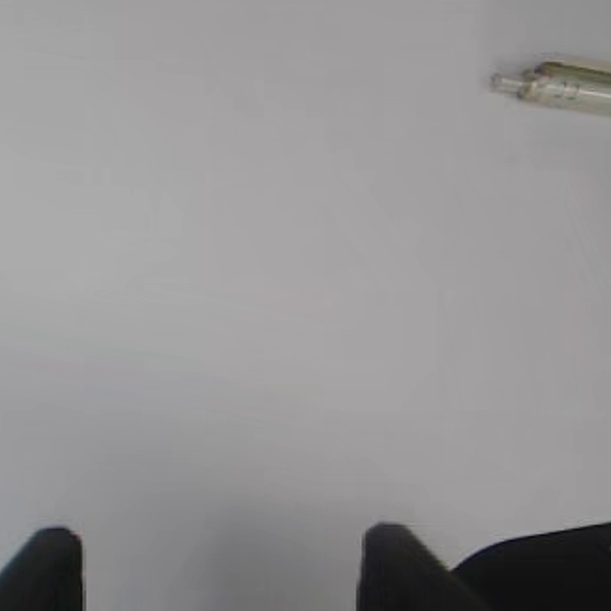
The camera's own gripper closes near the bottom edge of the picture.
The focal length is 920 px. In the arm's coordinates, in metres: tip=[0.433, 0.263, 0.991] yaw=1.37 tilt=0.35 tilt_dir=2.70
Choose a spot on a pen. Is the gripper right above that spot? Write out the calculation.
Pen: at (555, 85)
Going straight down, the gripper lands at: (162, 415)
Error right in the image ~ 0.145 m
Error up in the image ~ 0.125 m
Image right, in the arm's axes = (cos(yaw), sin(yaw)) = (cos(1.37), sin(1.37)) = (0.199, 0.980)
Image up, in the arm's axes = (-sin(yaw), cos(yaw)) = (-0.980, 0.199)
Move = error right * image right + error up * image up = 0.145 * (0.199, 0.980) + 0.125 * (-0.980, 0.199) = (-0.094, 0.167) m
New position = tip + move = (0.433, 0.263) + (-0.094, 0.167) = (0.339, 0.430) m
Length of the move = sqrt((-0.094)**2 + 0.167**2) = 0.192 m
Lined up (within 0.02 m)? 0.192 >= 0.02, so no
